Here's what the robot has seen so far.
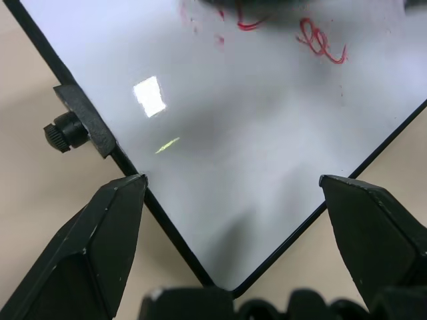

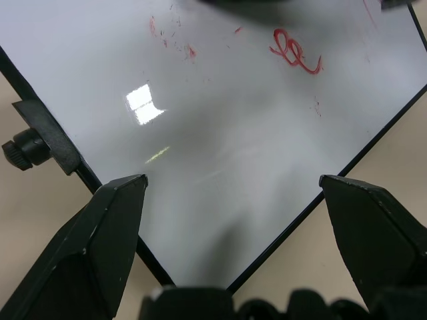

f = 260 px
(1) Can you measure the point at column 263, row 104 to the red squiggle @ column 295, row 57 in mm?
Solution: 41 mm.
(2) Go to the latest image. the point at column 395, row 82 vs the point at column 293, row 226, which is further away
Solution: The point at column 395, row 82.
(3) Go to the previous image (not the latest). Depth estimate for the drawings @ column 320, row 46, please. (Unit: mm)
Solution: 160 mm.
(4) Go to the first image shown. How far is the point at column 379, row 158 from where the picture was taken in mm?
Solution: 174 mm.
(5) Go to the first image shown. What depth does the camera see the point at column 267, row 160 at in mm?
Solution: 138 mm.
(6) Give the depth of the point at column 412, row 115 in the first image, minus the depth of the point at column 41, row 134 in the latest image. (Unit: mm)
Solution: 96 mm.
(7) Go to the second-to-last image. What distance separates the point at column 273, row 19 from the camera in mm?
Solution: 147 mm.
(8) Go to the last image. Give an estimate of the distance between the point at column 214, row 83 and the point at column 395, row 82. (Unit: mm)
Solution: 154 mm.
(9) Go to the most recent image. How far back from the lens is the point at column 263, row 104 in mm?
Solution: 148 mm.
